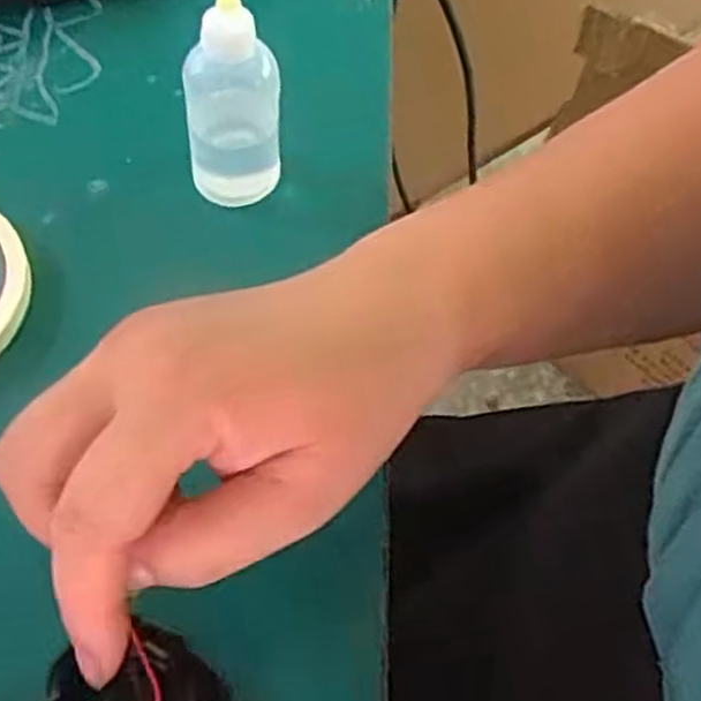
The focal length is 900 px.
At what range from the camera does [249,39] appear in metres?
0.323

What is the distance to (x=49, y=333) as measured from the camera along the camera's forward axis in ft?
1.131

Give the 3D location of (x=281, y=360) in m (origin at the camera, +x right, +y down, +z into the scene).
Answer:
(-0.018, 0.002, 0.223)

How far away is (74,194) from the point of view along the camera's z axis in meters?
0.376

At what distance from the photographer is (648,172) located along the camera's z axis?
29.6cm

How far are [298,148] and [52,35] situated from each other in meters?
0.142

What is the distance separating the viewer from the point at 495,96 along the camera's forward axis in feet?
4.103

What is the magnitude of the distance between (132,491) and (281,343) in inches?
2.03

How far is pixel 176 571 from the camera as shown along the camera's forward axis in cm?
22.8

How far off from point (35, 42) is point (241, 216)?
0.152m

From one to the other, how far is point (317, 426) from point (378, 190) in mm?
199

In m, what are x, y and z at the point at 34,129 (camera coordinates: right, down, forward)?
(-0.146, -0.102, 0.394)

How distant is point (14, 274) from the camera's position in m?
0.350

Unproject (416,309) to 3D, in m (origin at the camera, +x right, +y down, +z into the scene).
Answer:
(0.017, -0.012, 0.253)

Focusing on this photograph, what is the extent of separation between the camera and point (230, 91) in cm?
34.1

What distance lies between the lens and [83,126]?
39.9cm
